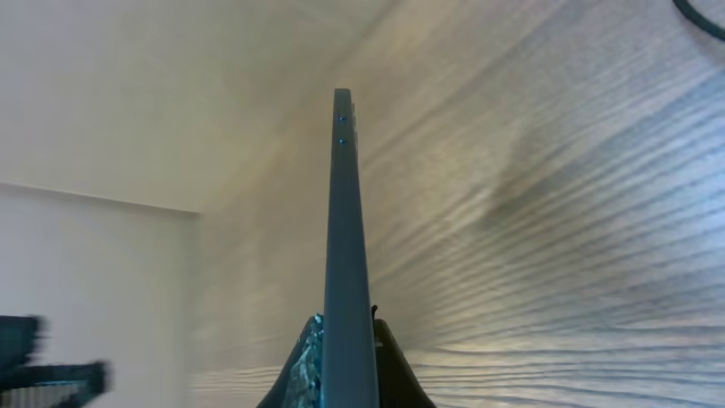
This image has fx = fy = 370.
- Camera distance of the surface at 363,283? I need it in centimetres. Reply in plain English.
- The camera is 8 centimeters from the surface at 363,283.
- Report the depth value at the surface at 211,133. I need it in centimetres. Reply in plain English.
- Estimated at 63 centimeters.
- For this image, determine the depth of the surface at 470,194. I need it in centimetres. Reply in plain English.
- The depth is 31 centimeters.
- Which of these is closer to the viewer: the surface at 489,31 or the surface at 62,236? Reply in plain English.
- The closer one is the surface at 489,31.
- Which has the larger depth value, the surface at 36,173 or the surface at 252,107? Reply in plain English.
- That's the surface at 36,173.
